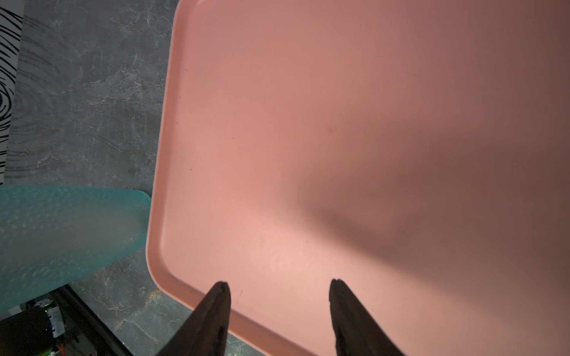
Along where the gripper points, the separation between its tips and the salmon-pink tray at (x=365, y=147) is 66 mm.
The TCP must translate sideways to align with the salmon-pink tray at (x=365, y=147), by 60 mm right.
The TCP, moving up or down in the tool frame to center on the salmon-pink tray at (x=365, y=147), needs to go 43 mm up.
